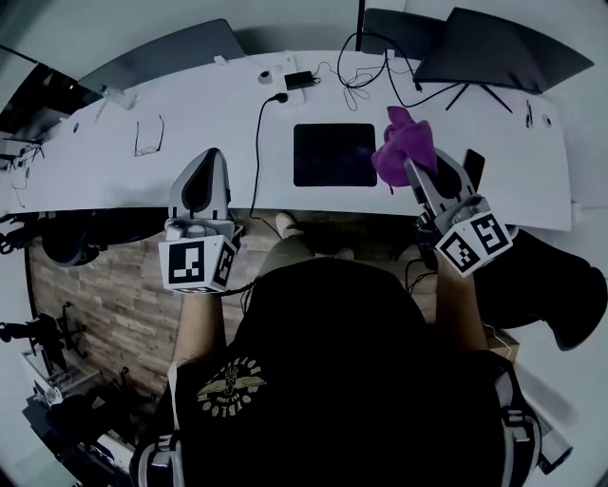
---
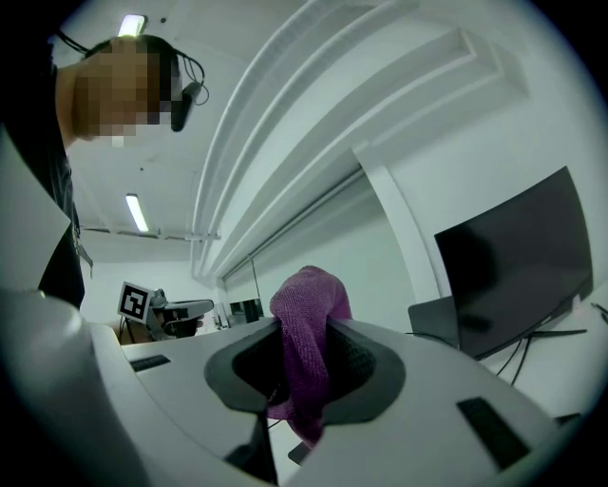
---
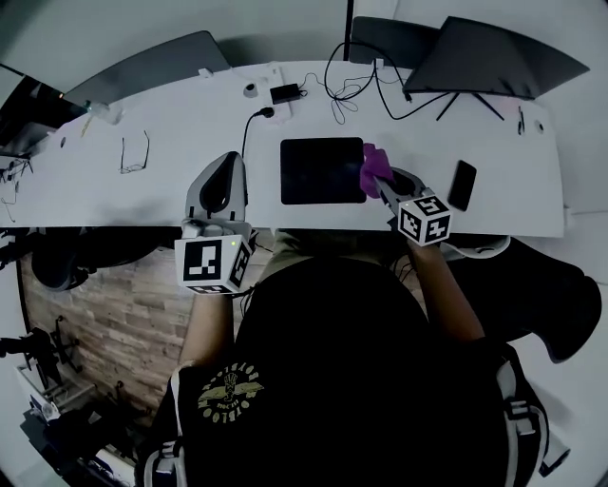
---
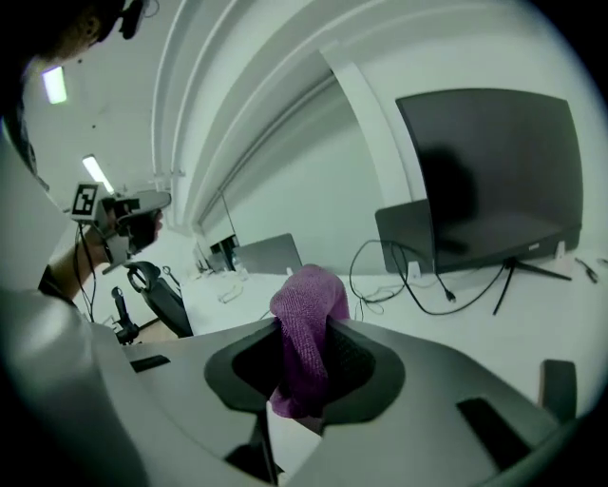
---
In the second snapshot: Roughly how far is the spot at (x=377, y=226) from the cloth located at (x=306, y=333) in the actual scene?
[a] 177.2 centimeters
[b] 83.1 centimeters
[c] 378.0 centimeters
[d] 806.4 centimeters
b
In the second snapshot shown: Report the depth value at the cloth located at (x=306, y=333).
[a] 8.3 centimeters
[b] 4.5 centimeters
a
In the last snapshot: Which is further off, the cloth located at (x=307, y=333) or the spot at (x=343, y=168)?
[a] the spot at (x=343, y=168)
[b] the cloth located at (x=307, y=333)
a
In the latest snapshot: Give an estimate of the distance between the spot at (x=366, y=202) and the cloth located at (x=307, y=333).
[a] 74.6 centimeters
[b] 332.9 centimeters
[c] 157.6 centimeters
a
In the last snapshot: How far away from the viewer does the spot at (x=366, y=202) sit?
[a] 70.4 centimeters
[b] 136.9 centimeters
a
